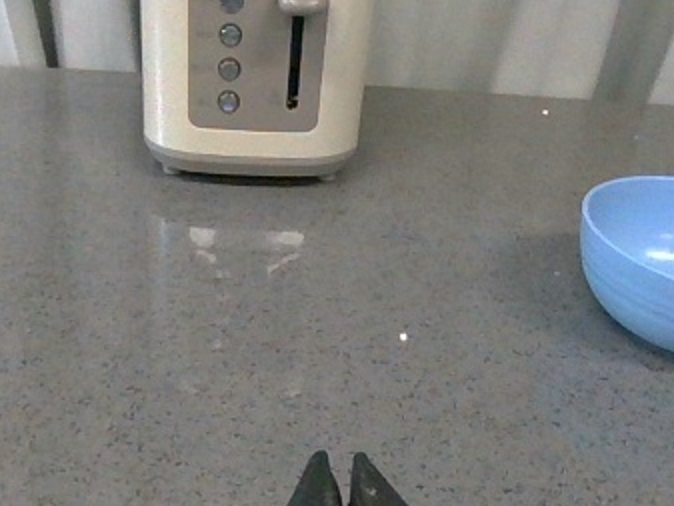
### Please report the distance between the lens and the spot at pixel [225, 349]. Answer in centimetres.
38.4 centimetres

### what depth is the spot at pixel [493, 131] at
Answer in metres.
0.718 metres

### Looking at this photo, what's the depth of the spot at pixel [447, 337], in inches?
16.2 inches

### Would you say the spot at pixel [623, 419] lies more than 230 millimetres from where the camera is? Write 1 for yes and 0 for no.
1

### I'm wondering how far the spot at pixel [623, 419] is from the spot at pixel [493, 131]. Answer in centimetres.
39.5 centimetres

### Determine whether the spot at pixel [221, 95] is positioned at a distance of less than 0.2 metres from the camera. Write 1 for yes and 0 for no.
0

